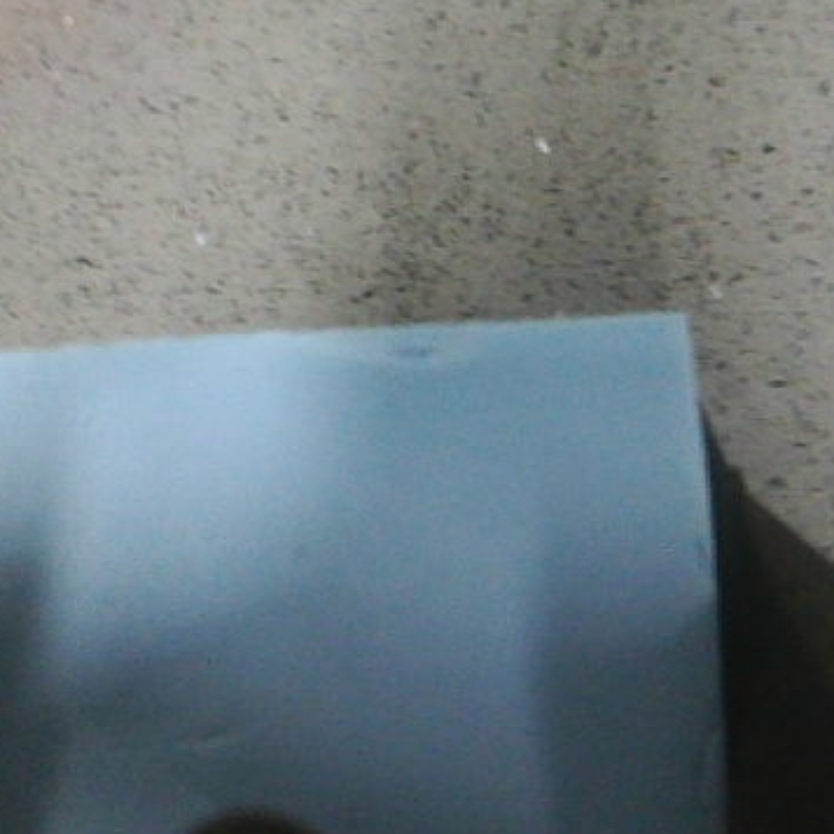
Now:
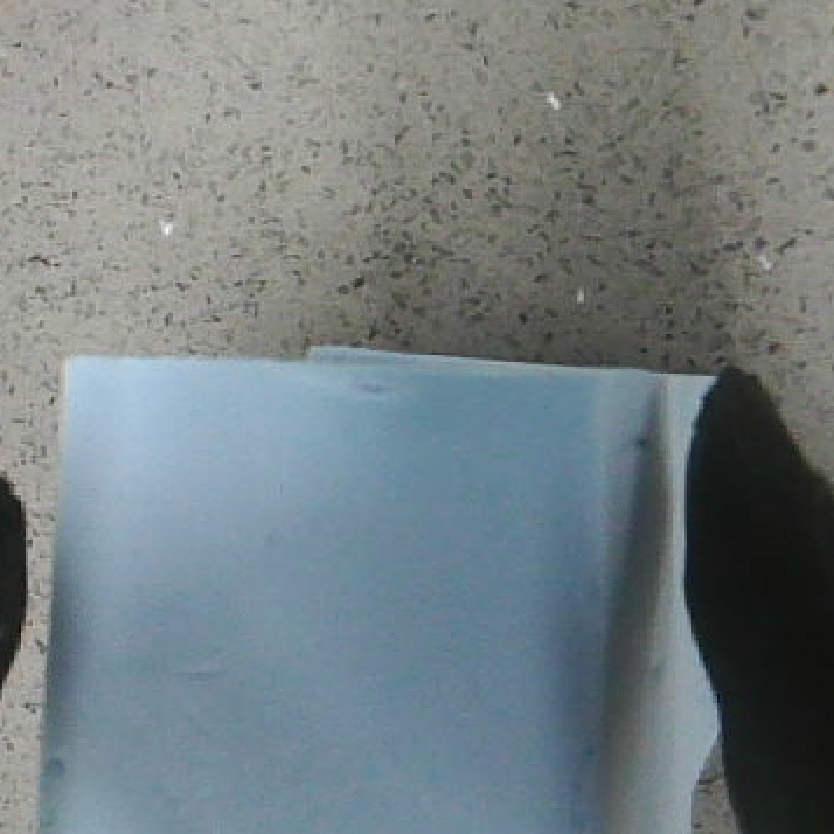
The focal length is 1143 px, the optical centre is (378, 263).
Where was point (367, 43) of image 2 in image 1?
[384, 86]
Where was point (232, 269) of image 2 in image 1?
[257, 278]
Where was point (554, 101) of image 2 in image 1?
[544, 146]
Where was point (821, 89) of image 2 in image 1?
[768, 149]
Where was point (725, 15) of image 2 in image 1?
[690, 81]
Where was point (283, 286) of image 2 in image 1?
[302, 294]
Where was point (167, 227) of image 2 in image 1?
[200, 238]
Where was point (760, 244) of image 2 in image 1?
[712, 276]
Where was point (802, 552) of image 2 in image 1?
on the gripper
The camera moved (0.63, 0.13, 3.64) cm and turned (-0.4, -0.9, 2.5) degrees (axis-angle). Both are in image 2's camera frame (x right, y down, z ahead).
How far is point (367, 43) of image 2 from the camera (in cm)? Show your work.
Match in image 1: (384, 86)
Lens distortion: small
With the camera's turn undone = (384, 86) rotated by (0.4, 0.9, -2.5) degrees = (394, 77)
Disparity in y = 77 − 43 = 34 px
Pixels from centre = 77 − 263 = -186 px
Depth = (focal length × move down − pixels from centre × move ahead) ÷ disparity = (1143 × 0.13 − (-186) × 3.64) ÷ 34 = (148.59 − (-677.04)) ÷ 34 = 825.63 ÷ 34 = 24.3 cm
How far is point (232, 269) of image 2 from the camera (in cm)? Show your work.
Match in image 1: (257, 278)
Lens distortion: small
With the camera's turn undone = (257, 278) rotated by (0.4, 0.9, -2.5) degrees = (276, 275)
Disparity in x = 276 − 232 = 44 px
Pixels from centre = 276 − 378 = -102 px
Depth = (focal length × move right − pixels from centre × move ahead) ÷ disparity = (1143 × 0.63 − (-102) × 3.64) ÷ 44 = (720.09 − (-371.28)) ÷ 44 = 1091.37 ÷ 44 = 24.8 cm
